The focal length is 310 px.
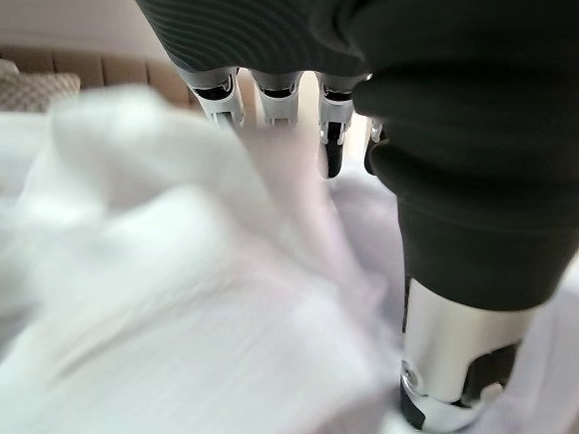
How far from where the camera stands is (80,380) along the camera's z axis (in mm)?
84

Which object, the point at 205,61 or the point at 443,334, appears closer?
the point at 443,334

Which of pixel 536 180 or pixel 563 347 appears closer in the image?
pixel 536 180

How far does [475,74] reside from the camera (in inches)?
1.67

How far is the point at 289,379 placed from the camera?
0.077 meters

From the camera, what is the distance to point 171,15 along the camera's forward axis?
0.066 m

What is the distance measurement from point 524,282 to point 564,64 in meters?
0.029

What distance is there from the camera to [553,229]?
0.127 feet

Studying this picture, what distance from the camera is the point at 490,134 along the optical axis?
0.041 meters

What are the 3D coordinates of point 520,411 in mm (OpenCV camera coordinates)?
(58, 49, 72)

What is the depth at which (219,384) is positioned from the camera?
0.078m

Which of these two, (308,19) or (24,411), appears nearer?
(308,19)

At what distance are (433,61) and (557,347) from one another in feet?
0.288

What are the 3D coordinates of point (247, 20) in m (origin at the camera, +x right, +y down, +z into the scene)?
(-0.007, -0.035, 0.058)

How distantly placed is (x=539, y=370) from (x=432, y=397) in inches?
1.77

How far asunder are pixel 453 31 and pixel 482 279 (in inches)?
1.38

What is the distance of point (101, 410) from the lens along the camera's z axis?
0.259 feet

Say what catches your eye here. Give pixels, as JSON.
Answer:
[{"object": "white cloth", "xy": [155, 308]}]
